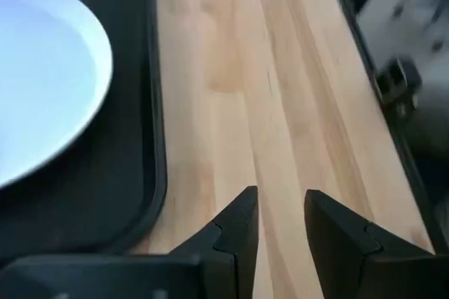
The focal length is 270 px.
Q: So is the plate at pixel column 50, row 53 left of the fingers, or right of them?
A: That's left.
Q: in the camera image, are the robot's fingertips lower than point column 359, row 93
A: Yes.
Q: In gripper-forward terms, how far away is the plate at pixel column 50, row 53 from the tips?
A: Close to 7.8 in.
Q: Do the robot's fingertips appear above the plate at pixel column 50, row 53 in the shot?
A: No.
